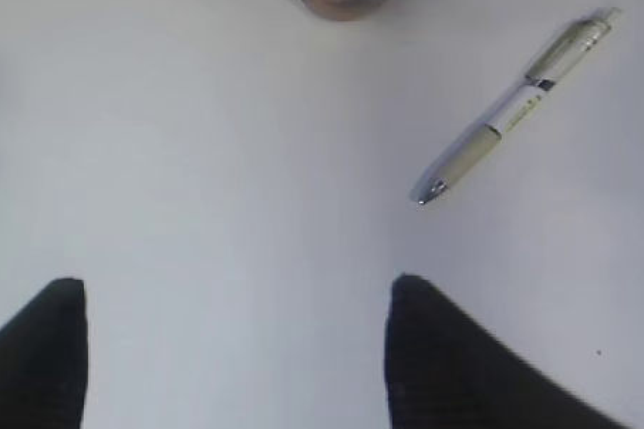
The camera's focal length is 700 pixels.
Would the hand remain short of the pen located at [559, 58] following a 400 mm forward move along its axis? No.
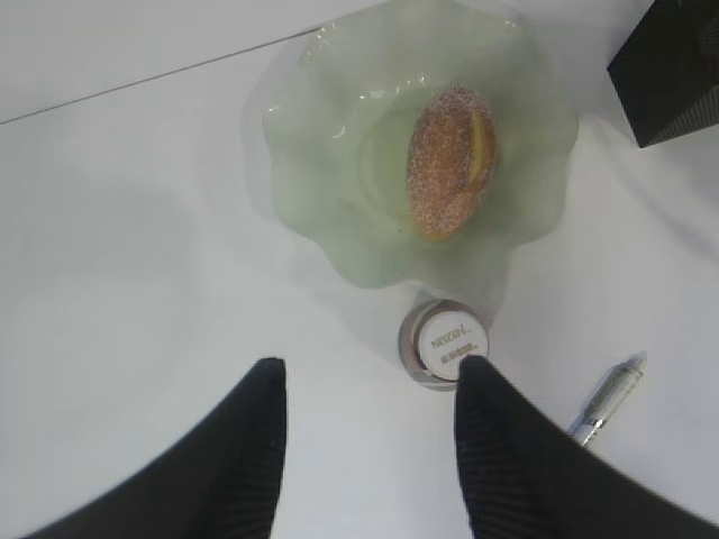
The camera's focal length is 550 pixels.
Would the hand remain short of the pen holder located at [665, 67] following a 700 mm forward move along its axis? No.
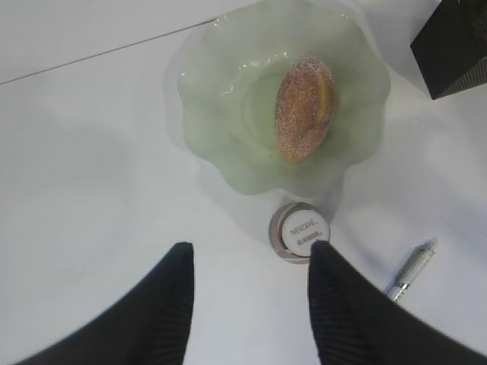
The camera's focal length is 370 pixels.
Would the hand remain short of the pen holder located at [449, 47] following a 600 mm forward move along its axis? No.
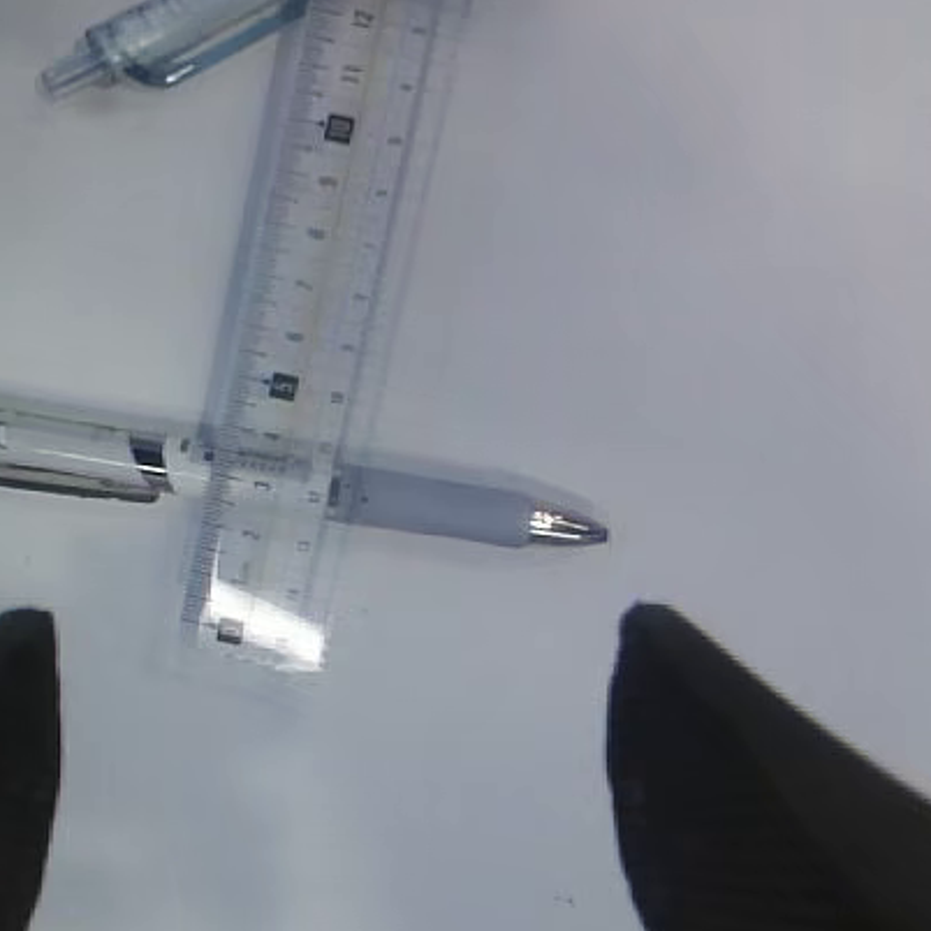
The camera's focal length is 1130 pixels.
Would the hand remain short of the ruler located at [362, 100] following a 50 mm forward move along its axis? Yes.
